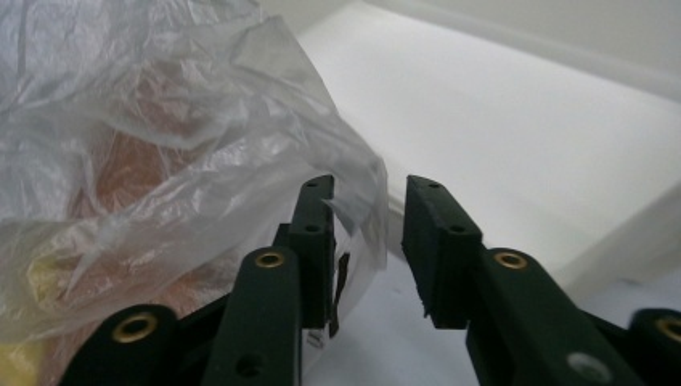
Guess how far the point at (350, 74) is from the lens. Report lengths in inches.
roughly 10.1 inches
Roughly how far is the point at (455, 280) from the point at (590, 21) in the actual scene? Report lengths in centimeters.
roughly 24.9 centimeters
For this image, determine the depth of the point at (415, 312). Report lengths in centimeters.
roughly 15.4 centimeters
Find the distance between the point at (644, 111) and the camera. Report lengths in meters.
roughly 0.208 meters
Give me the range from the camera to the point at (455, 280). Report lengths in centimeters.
roughly 7.9 centimeters
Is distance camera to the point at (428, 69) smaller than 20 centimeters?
no
